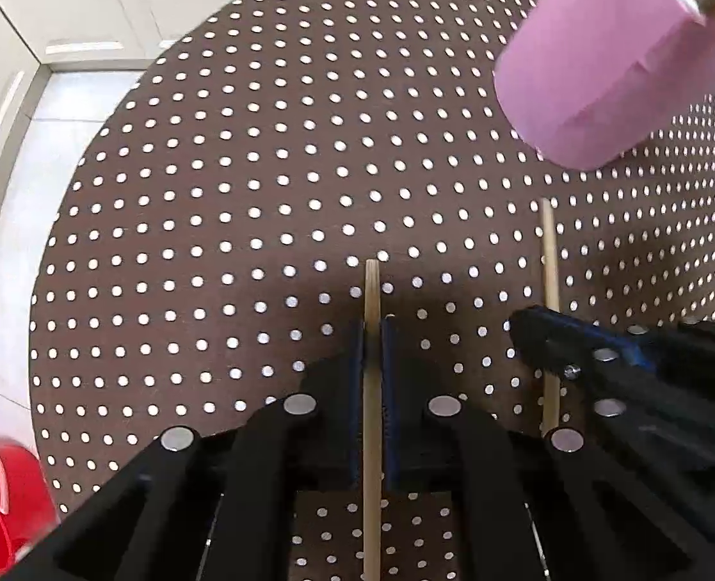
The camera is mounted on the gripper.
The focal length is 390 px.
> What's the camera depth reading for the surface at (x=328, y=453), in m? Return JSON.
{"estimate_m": 0.074}
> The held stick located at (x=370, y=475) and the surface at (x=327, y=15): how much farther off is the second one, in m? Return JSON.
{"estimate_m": 0.024}
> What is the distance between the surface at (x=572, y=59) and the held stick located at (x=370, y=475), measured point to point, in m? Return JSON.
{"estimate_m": 0.165}
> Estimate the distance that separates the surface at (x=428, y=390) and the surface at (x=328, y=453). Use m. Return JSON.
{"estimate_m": 0.027}
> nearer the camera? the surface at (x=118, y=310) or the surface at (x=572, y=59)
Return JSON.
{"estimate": "surface at (x=572, y=59)"}
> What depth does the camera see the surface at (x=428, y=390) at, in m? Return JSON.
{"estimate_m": 0.087}
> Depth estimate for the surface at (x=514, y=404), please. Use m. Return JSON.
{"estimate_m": 0.145}
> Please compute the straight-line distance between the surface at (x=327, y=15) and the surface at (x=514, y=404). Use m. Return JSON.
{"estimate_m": 0.195}
